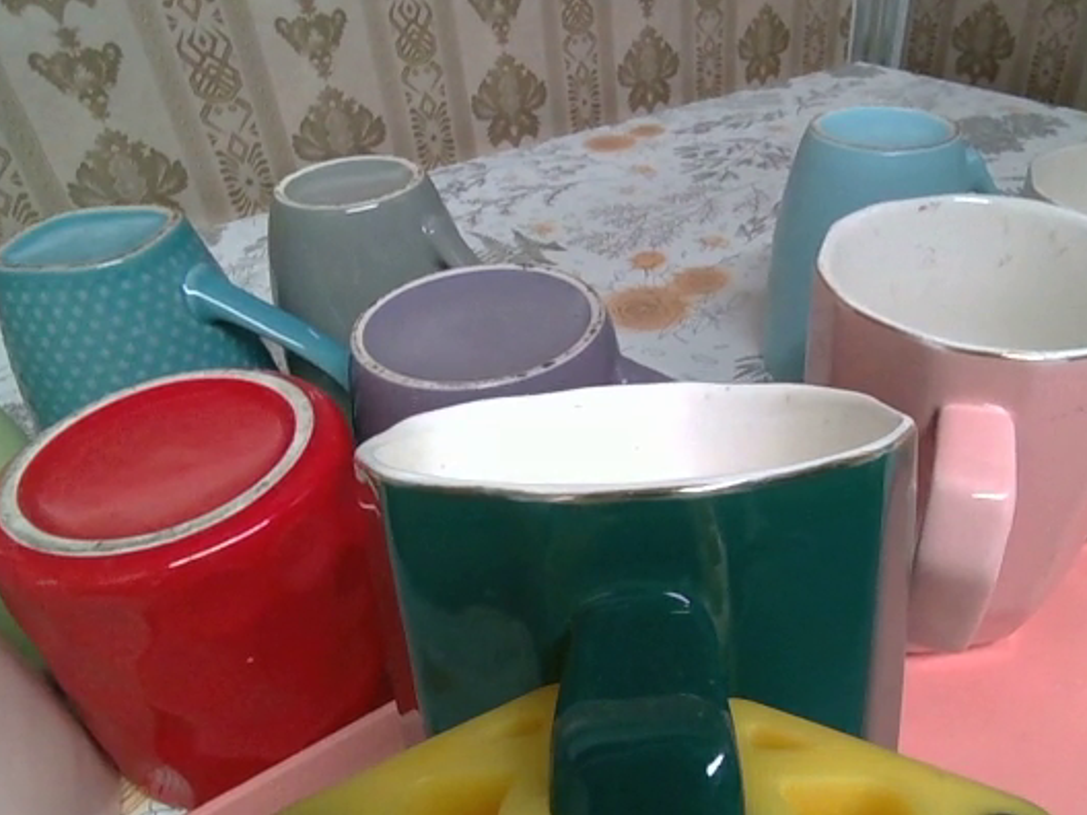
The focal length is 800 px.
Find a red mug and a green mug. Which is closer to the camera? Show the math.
Red mug: pixel (182, 544), depth ≈ 16.5 cm
Green mug: pixel (665, 550), depth ≈ 8.8 cm
Comparison: 8.8 < 16.5
Closer: green mug
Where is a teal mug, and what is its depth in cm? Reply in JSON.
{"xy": [863, 157], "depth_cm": 28.6}
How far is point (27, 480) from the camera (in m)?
0.181
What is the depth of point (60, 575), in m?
0.161
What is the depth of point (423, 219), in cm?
27.7
